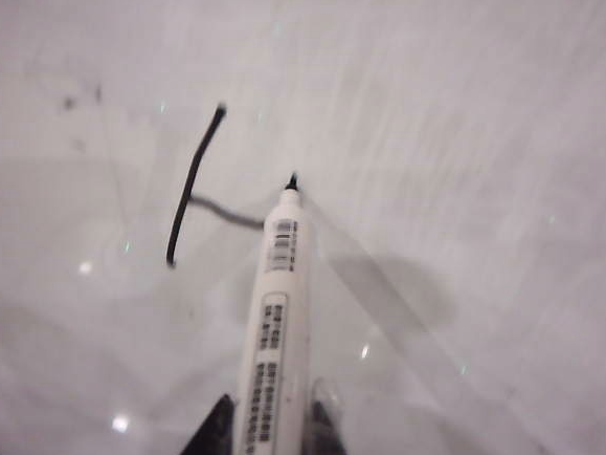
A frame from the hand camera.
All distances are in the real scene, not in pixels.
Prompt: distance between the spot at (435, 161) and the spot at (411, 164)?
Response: 0.3 in.

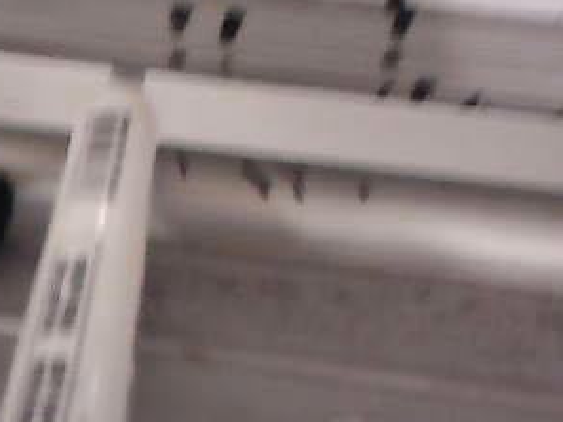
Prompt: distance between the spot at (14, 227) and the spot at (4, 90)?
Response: 1.1 in.

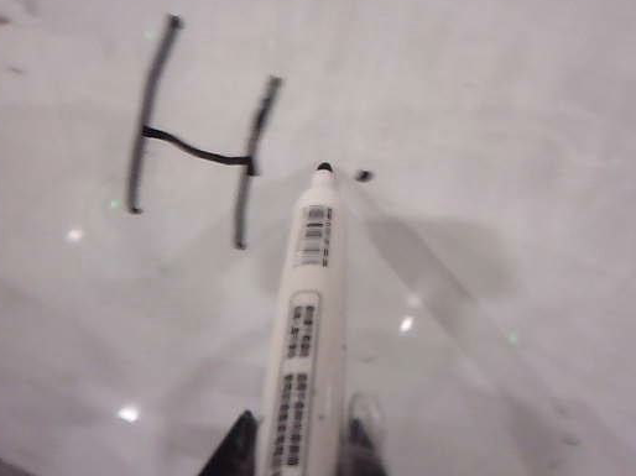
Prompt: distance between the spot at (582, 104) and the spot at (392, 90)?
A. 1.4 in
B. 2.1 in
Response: B

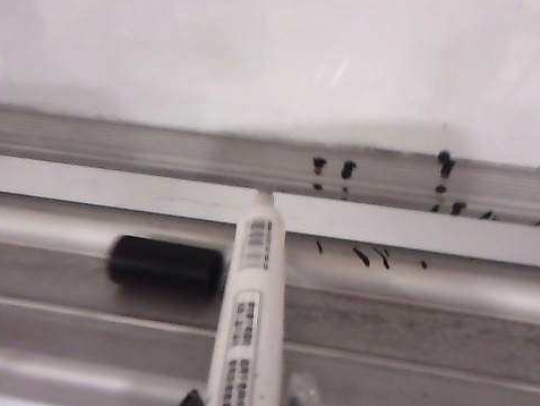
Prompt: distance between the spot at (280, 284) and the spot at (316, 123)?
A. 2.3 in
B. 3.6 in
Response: A

